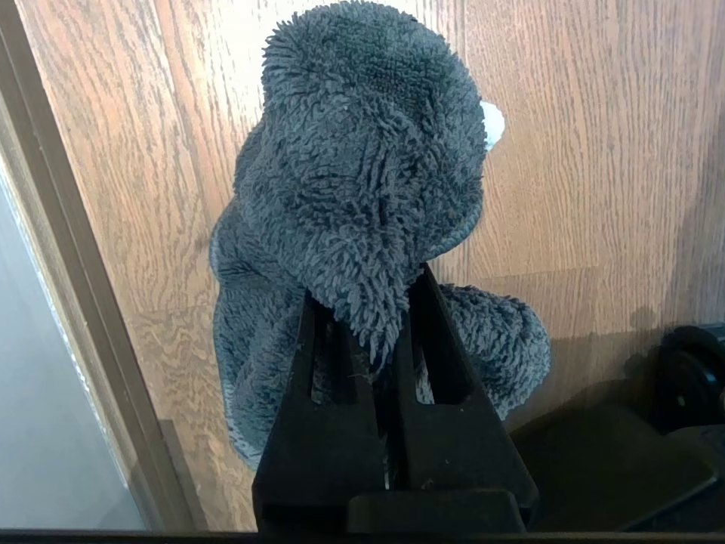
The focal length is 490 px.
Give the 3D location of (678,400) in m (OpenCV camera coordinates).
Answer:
(0.312, 0.128, 0.511)

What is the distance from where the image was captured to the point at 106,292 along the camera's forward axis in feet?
1.692

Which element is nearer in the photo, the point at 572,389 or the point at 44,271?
the point at 44,271

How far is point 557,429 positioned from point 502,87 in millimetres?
364

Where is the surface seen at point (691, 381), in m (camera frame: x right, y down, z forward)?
(0.311, 0.104, 0.491)

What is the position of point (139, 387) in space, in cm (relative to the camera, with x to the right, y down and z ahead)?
(-26.5, 13.8, 56.7)

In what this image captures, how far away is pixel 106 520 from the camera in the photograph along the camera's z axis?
0.509m

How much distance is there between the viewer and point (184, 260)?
51.4cm

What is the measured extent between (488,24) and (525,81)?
59mm

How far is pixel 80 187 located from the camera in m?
0.476

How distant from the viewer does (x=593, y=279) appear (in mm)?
537

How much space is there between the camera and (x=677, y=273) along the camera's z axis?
21.12 inches

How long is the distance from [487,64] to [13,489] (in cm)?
54.6

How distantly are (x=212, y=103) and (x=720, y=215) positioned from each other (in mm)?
503

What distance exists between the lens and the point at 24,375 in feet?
1.347

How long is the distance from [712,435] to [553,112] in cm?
29.2

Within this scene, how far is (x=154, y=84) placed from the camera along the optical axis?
43.9 centimetres

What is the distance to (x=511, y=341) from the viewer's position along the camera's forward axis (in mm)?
118

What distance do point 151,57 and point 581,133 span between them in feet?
1.304
